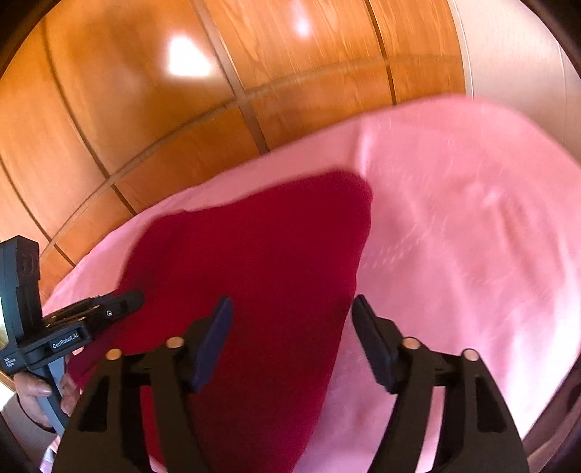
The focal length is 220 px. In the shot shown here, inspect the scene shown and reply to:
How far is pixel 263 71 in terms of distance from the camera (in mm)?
399

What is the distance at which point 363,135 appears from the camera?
366mm

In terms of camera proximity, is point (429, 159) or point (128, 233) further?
point (128, 233)

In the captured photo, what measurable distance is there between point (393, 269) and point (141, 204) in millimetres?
602

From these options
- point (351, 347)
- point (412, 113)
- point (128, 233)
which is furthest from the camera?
point (128, 233)

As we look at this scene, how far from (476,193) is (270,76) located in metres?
0.46

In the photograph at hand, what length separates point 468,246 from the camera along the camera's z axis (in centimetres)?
16.1

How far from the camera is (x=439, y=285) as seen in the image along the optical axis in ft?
0.49

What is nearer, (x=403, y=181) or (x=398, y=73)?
(x=403, y=181)

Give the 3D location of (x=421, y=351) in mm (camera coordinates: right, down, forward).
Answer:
(48, 42, 64)

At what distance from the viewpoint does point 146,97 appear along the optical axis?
1.158 ft

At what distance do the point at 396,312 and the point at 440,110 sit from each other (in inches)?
19.78

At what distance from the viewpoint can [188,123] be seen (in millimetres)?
428

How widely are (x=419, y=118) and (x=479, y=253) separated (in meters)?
0.36

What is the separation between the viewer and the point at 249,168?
0.44 meters

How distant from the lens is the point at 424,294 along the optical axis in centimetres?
15.0

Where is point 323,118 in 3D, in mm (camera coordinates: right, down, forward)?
(84, -296, 507)

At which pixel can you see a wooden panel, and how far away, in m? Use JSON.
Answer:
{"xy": [145, 127], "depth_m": 0.396}
